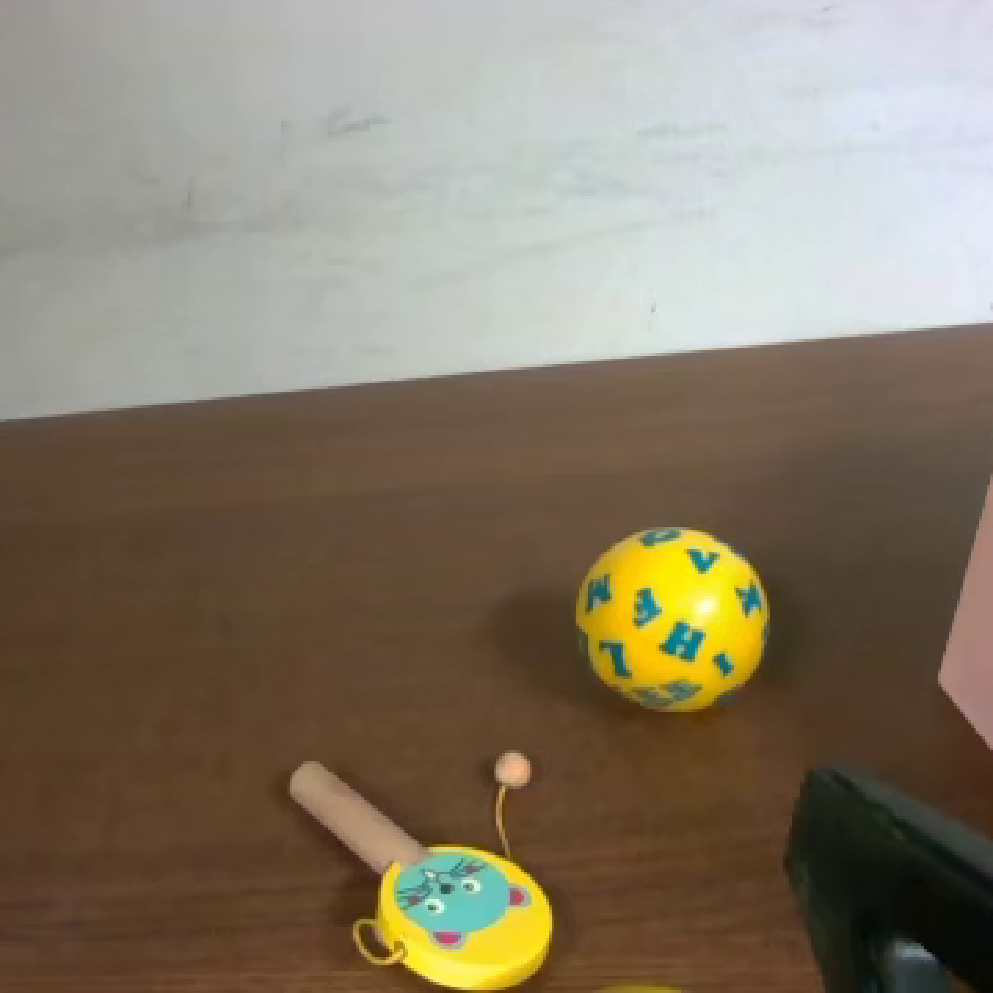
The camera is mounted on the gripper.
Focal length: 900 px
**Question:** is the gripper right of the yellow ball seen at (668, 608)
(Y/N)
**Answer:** N

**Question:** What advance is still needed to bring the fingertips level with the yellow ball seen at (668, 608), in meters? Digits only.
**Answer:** 0.195

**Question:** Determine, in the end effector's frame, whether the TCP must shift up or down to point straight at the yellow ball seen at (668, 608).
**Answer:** down

